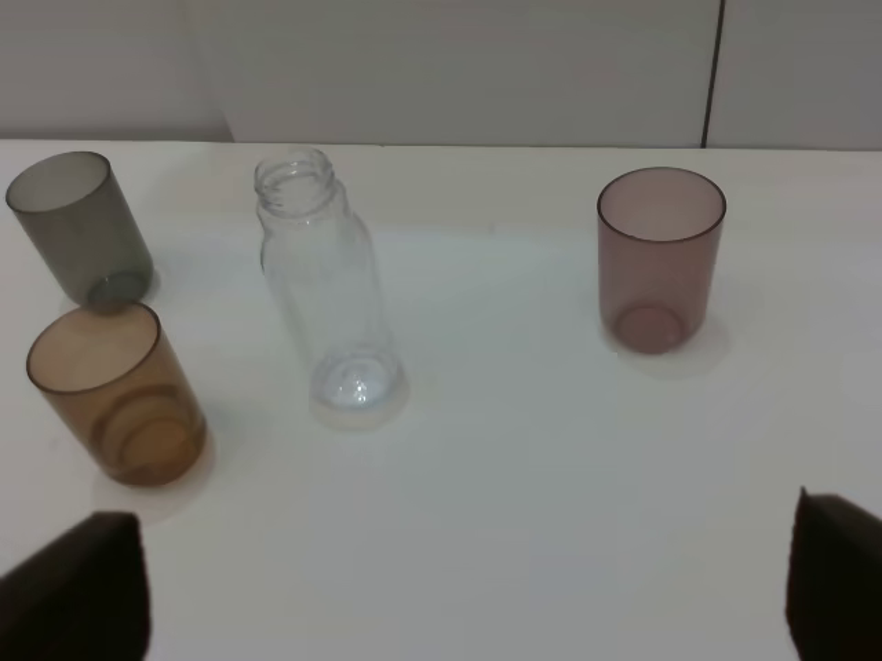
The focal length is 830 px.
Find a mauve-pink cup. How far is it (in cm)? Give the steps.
Position in the image: (659, 214)
Endpoints: (662, 167), (662, 353)
Size in the image = 353 − 167 = 186 px
Physical size ≈ 11.1 cm
Depth = focal length × physical size / size in the image = 830 × 11.1 / 186 = 49.5 cm
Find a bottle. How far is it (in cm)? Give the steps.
Position in the image: (317, 254)
Endpoints: (278, 307), (376, 274)
Size in the image = √((376 − 278)² + (307 − 274)²) = 103 px
Physical size ≈ 5.6 cm
Depth = focal length × physical size / size in the image = 830 × 5.6 / 103 = 45.1 cm
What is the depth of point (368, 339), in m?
0.48
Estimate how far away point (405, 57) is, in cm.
66.5
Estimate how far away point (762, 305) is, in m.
0.53
